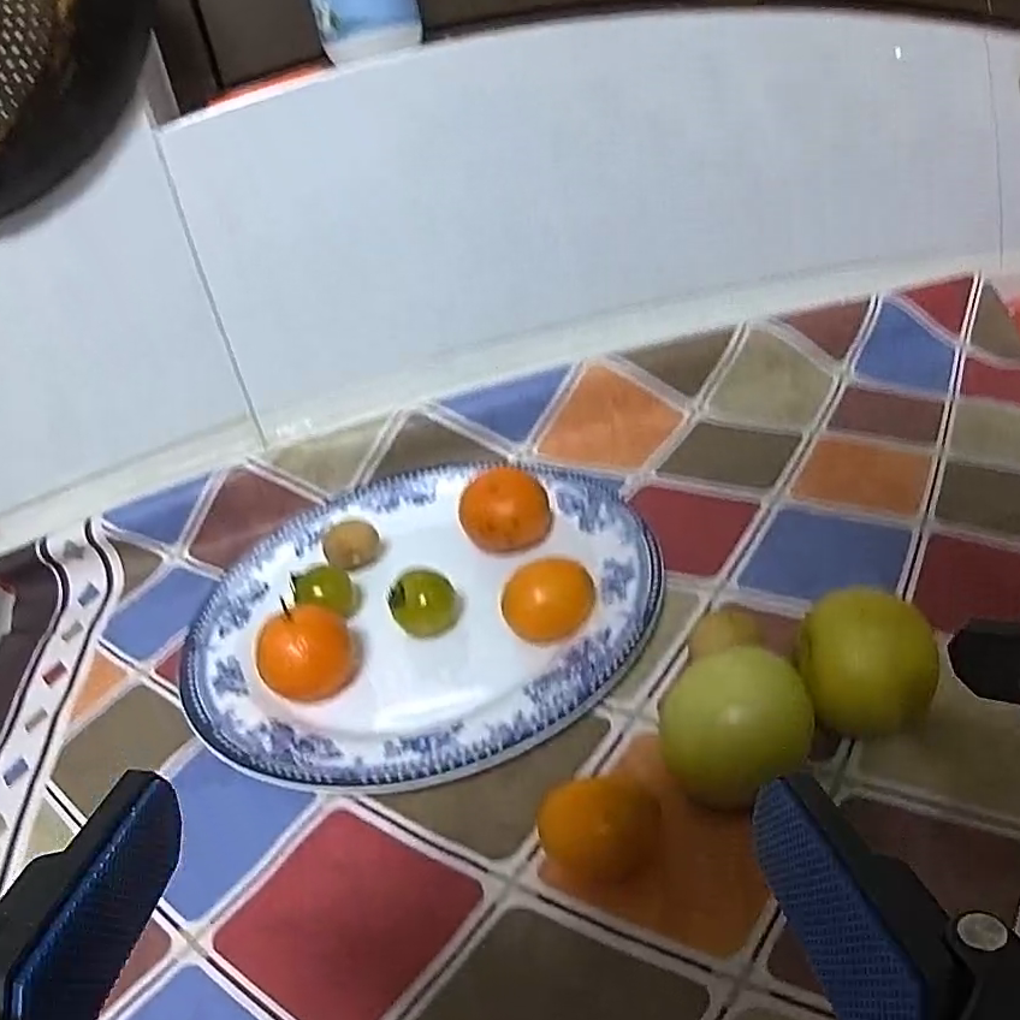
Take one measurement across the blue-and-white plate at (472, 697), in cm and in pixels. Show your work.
Physical span ≈ 21.3 cm
Edges: (193, 725), (647, 530)
Span in pixels = √((647 − 193)² + (725 − 530)²) = 494 px
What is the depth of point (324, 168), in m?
0.361
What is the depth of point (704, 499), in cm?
35.5
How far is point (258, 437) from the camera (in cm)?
43.8
